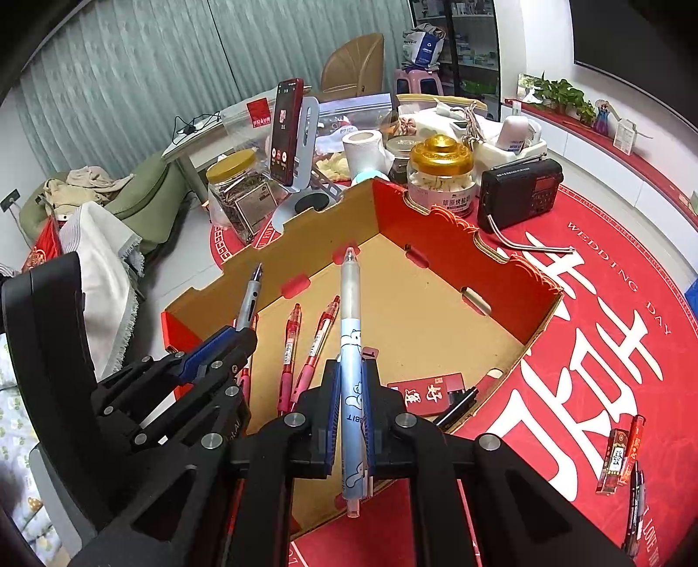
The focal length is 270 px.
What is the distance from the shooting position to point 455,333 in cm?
25.6

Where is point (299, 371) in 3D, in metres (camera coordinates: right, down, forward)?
(-0.053, 0.075, 0.264)

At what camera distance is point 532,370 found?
0.21 m

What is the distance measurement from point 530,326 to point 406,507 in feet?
0.64

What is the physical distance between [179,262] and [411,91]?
2.04 m

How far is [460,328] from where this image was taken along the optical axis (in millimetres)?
258

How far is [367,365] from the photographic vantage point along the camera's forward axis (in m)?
0.11

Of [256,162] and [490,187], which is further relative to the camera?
[256,162]

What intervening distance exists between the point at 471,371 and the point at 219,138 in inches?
51.49

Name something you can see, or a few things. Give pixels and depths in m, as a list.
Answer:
- small red pack (430, 391): 0.215 m
- pale blue pen (351, 305): 0.135 m
- black pen (458, 404): 0.197 m
- gold-lidded jar (441, 175): 0.307 m
- black radio (519, 192): 0.285 m

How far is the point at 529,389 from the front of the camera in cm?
20.4

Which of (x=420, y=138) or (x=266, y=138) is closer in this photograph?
(x=420, y=138)

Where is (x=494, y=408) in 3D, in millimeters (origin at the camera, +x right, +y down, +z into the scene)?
(130, 99, 204)

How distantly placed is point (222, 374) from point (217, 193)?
448 millimetres

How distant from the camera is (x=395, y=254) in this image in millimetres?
335

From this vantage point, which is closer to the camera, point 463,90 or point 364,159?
point 364,159

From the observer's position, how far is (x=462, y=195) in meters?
0.32

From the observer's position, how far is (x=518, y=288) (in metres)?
0.20
